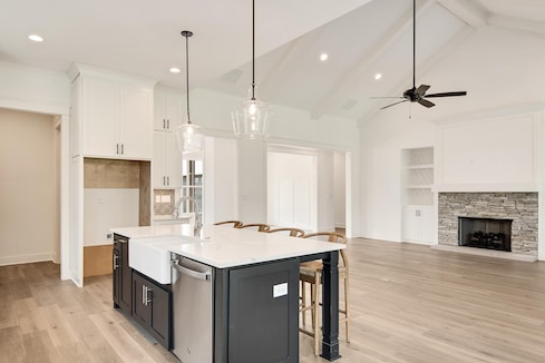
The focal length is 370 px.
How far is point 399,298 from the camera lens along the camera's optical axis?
4.29 m

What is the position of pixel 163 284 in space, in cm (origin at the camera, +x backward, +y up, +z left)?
(-280, -80, 84)

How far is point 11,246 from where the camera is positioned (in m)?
6.00

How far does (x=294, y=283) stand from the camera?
97.6 inches

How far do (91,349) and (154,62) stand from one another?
3433 mm

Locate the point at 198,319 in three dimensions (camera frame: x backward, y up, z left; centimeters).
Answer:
(-235, -90, 48)

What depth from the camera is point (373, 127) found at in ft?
31.2

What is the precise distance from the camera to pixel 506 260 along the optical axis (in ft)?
22.2

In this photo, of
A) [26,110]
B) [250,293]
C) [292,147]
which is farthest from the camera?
[292,147]

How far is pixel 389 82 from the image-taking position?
856 centimetres

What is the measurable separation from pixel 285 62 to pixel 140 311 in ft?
16.4

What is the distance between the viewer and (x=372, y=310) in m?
3.92

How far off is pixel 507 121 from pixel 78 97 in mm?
7336

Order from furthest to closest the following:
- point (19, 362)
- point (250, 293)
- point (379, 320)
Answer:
point (379, 320)
point (19, 362)
point (250, 293)

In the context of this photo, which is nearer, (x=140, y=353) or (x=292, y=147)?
(x=140, y=353)

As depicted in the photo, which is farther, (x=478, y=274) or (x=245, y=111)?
(x=478, y=274)

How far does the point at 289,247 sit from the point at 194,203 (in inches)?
45.1

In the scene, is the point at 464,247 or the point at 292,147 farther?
the point at 292,147

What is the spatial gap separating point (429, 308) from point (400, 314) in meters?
0.40

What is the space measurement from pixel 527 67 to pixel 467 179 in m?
2.31

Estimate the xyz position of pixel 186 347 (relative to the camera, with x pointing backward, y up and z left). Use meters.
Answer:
(-2.52, -1.16, 0.60)

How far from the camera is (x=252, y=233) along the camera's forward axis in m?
3.57

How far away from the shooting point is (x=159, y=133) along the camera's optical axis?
19.4ft
